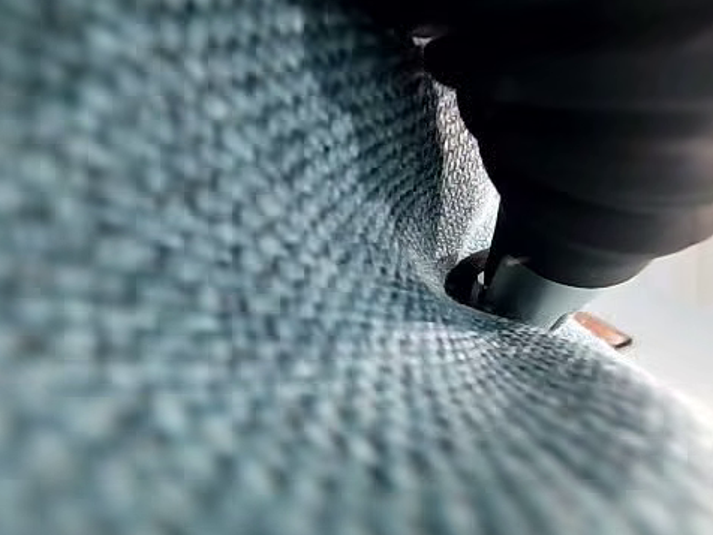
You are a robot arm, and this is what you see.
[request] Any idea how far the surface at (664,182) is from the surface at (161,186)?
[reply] 71 mm
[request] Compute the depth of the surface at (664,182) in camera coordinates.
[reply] 71 mm
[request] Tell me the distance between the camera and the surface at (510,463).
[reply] 60 mm
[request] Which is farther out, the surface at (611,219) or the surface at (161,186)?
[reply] the surface at (611,219)
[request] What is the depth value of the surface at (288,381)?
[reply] 59 mm
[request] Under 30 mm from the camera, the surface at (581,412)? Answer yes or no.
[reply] no
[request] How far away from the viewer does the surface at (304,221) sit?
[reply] 77 mm
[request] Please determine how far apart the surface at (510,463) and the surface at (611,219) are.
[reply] 47 mm
